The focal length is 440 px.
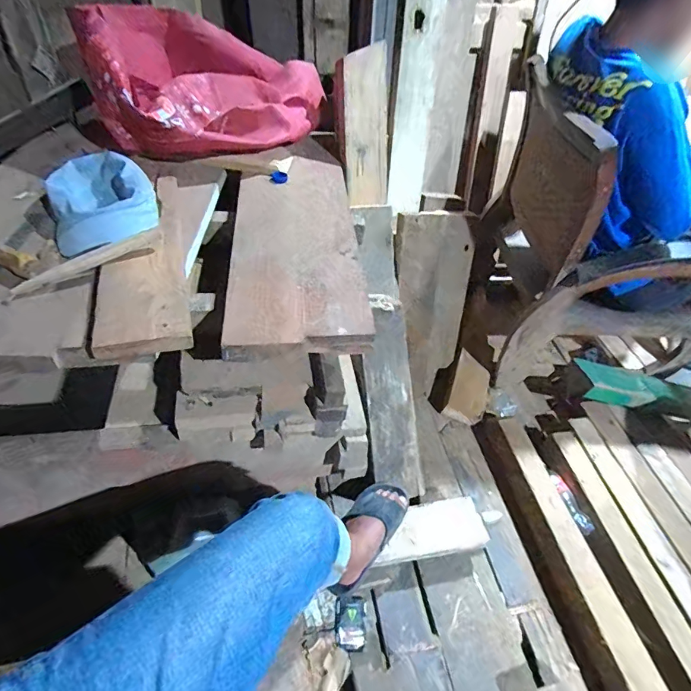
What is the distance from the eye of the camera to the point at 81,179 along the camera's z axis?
767 millimetres

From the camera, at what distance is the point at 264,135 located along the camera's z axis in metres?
0.89

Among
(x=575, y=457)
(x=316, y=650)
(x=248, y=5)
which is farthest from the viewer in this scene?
(x=575, y=457)

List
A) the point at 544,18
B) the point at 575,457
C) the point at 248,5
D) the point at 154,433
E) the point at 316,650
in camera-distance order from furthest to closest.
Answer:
the point at 544,18 → the point at 575,457 → the point at 248,5 → the point at 316,650 → the point at 154,433

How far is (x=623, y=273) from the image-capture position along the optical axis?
1.01 metres

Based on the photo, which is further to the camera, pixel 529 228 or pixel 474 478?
pixel 529 228

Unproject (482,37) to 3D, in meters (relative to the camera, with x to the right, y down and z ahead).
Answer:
(0.427, -0.963, 1.374)

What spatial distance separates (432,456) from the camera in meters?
1.28

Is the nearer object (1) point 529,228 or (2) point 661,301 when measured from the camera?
(2) point 661,301

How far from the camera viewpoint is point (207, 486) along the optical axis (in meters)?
1.06

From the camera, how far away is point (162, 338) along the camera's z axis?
0.57m

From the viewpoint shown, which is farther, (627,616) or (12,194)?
(627,616)

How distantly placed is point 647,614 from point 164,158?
1.43m

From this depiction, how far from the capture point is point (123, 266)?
66.1cm

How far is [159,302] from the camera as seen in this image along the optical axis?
0.61m

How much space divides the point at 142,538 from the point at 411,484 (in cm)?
65.4

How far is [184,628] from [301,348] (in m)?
0.35

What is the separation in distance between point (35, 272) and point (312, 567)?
553 millimetres

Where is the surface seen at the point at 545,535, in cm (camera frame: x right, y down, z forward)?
(50.0, 47.6, 110.0)

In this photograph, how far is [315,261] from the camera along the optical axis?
0.75 metres

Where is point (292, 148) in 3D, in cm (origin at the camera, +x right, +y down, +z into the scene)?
(-11.8, -44.4, 99.2)

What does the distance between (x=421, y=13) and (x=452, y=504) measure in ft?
3.73

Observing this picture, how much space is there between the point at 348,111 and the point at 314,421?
2.188 feet
